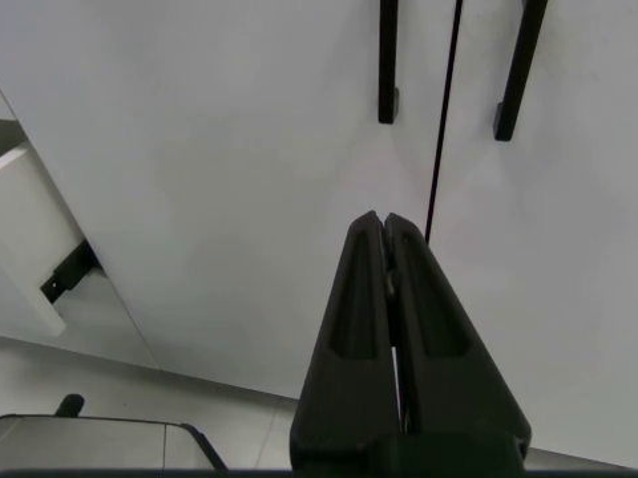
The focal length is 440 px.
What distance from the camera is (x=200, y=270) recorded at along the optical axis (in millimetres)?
487

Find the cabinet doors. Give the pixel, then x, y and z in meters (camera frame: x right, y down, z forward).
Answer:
[263, 198], at (-0.047, -0.035, 0.388)

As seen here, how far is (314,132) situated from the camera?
1.075 feet

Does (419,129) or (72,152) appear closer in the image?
(419,129)

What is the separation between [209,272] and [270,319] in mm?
89

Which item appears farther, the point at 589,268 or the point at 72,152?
the point at 72,152

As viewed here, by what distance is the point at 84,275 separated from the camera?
54.3 centimetres

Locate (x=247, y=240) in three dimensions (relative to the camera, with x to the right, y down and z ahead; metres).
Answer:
(-0.068, 0.002, 0.432)

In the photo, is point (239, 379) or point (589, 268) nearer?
point (589, 268)

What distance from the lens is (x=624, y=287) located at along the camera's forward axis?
1.110ft

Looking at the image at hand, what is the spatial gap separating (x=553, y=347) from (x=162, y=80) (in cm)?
42.5

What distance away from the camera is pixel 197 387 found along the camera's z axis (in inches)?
30.20

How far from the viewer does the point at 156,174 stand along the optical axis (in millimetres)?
408

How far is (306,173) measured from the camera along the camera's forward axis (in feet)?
1.17

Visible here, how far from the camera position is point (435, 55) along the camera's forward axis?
0.27 m

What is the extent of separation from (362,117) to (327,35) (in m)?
0.06

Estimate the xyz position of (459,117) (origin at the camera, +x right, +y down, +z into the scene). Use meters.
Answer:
(0.096, -0.082, 0.286)

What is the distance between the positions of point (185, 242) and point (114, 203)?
0.257 feet
